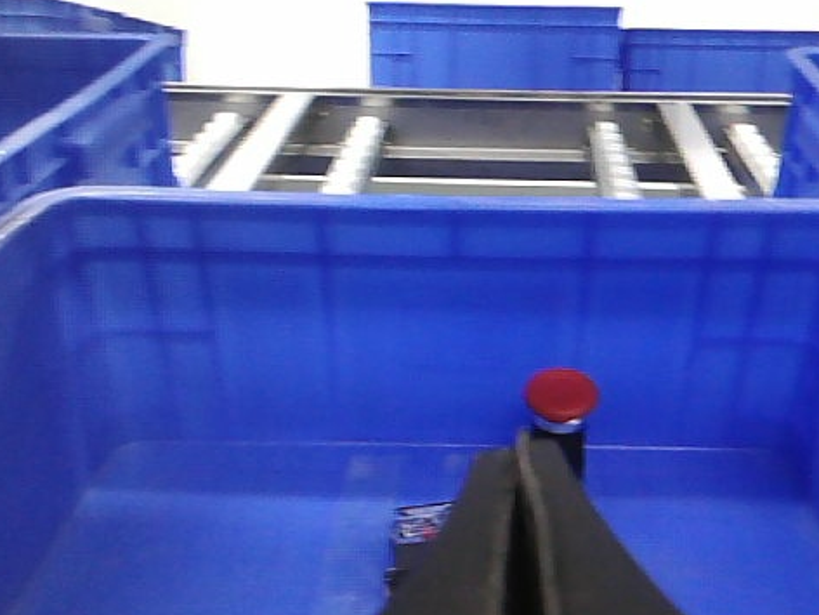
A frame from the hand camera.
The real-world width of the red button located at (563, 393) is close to 3.7 cm.
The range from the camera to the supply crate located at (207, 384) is 48.9 cm.
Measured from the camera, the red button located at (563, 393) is 43.6 cm away.
